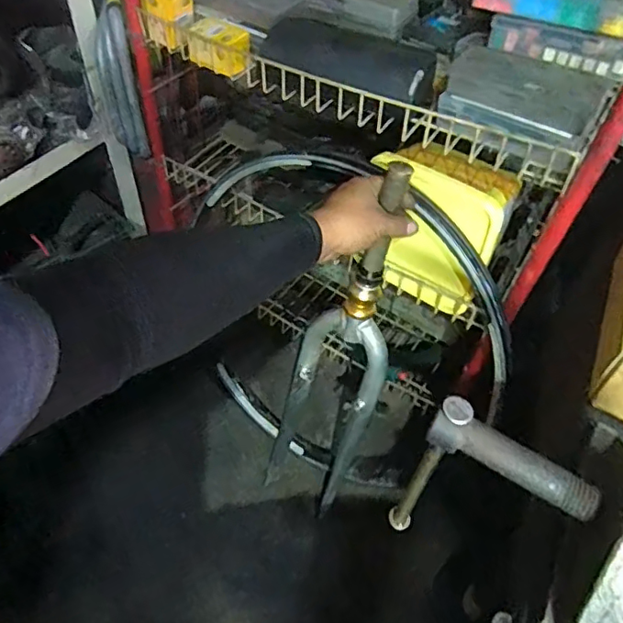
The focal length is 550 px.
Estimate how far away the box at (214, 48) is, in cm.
74.6
